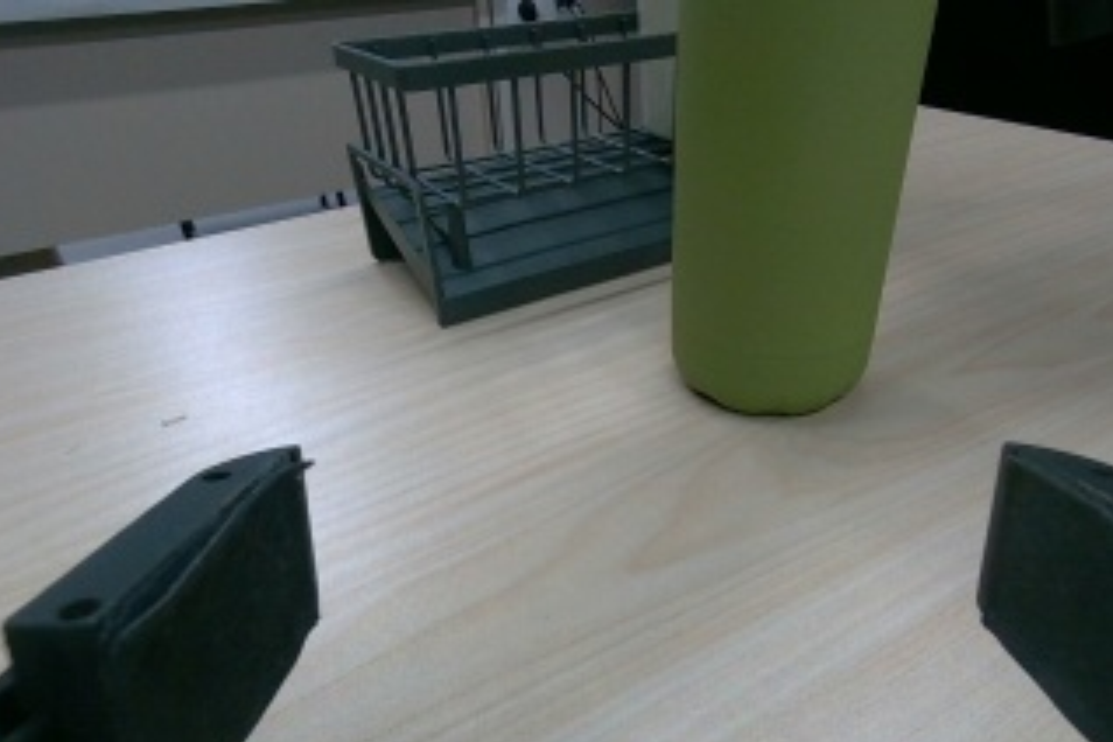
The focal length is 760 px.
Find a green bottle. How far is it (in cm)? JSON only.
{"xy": [796, 68], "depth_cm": 19.5}
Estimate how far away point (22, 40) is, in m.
1.191
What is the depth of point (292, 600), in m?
0.088
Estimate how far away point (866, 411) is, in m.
0.260
